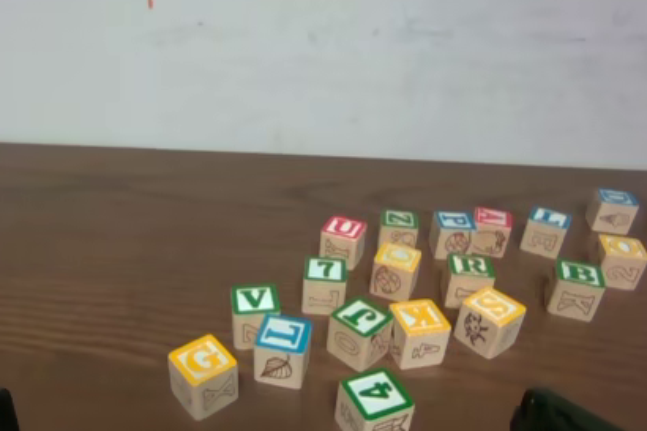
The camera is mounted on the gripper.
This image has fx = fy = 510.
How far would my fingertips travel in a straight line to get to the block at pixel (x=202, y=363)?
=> Around 0.200 m.
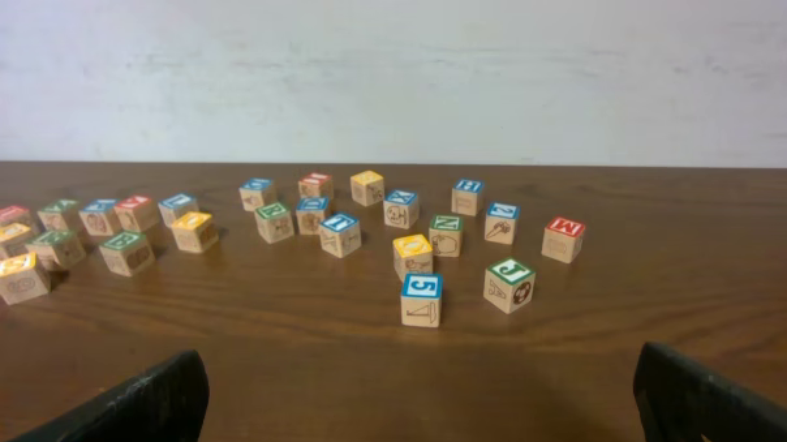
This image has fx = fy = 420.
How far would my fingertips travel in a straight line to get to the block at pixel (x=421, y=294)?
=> Around 0.232 m.
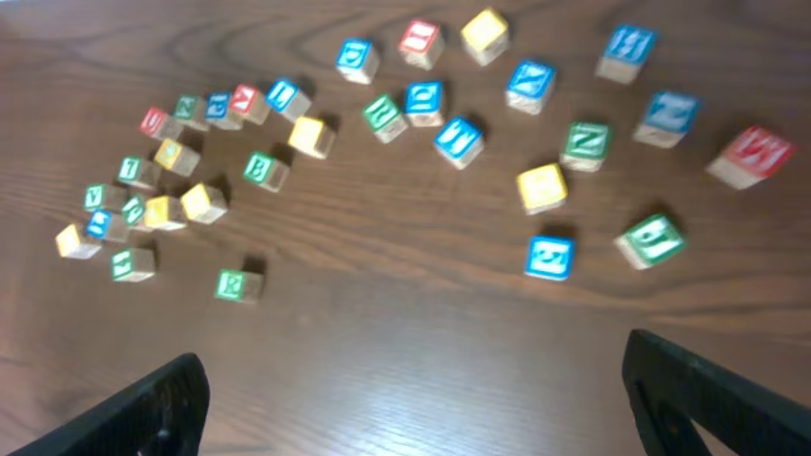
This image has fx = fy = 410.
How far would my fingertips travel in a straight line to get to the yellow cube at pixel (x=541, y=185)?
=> Around 0.276 m.
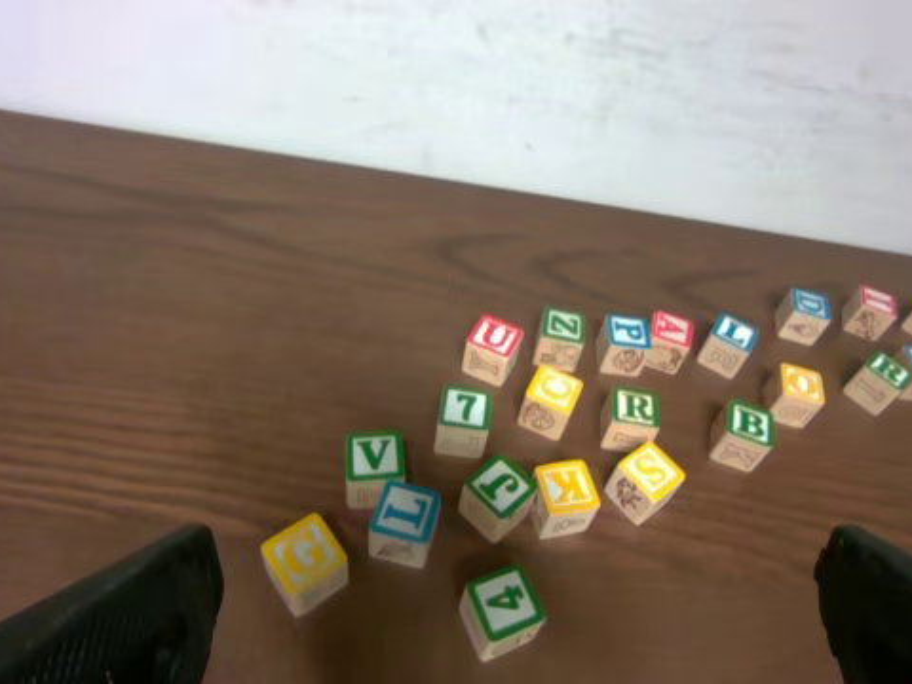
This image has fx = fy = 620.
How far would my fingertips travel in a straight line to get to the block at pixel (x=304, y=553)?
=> Around 0.226 m.
